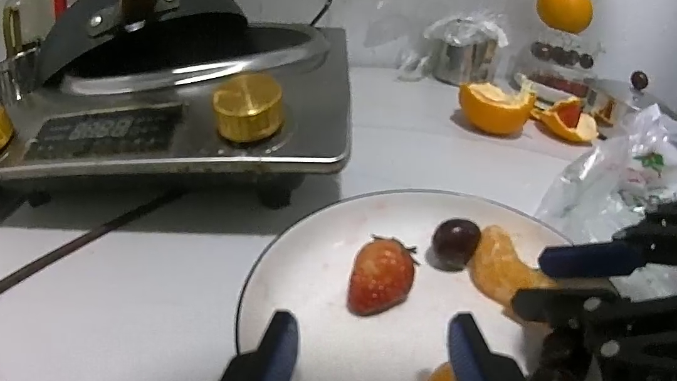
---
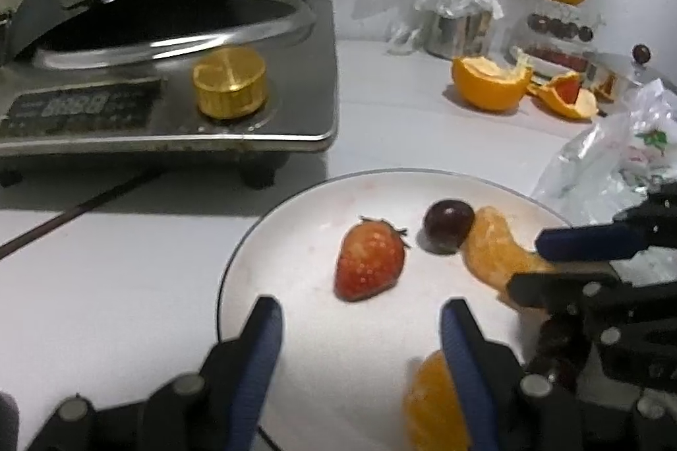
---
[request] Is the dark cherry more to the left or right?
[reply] Right
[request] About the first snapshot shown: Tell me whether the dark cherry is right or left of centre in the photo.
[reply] Right
